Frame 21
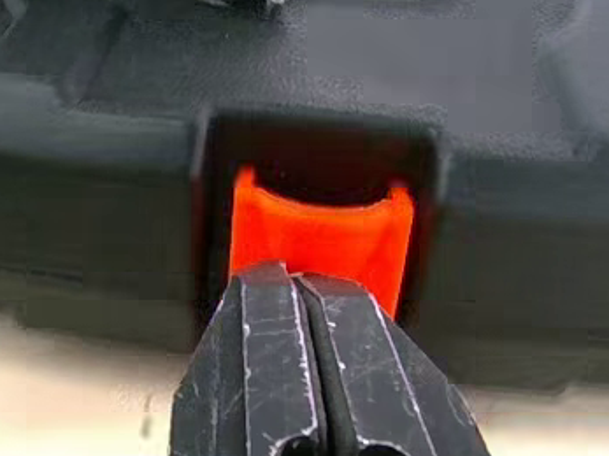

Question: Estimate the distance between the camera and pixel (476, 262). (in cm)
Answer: 11.4

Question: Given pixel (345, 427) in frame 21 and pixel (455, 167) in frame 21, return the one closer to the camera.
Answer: pixel (345, 427) in frame 21

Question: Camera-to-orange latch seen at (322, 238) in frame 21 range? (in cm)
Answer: 11.0

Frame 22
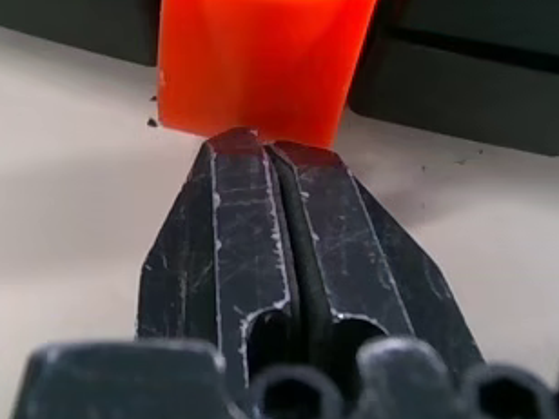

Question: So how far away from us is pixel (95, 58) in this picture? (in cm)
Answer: 13.3

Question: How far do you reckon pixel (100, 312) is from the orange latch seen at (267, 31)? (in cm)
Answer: 5.1

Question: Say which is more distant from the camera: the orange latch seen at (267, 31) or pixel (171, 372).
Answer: orange latch seen at (267, 31)

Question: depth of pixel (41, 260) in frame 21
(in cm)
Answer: 12.3

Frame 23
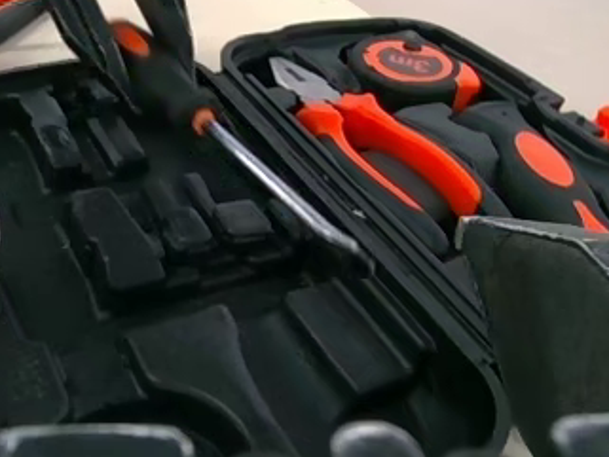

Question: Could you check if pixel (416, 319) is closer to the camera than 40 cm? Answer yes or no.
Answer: yes

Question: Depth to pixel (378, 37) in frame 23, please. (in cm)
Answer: 40.9

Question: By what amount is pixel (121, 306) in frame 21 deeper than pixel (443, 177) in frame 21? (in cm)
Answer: 2.2

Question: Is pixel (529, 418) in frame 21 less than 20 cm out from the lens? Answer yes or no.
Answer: yes

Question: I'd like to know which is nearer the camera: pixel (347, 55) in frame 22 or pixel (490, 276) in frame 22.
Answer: pixel (347, 55) in frame 22

